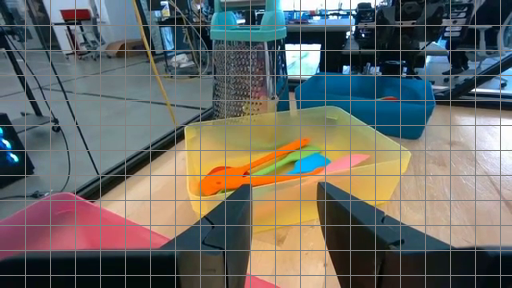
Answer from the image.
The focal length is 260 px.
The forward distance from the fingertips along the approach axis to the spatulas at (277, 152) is 11.1 inches.
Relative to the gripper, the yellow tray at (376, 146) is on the right.
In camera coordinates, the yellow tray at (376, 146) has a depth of 13.4 inches.
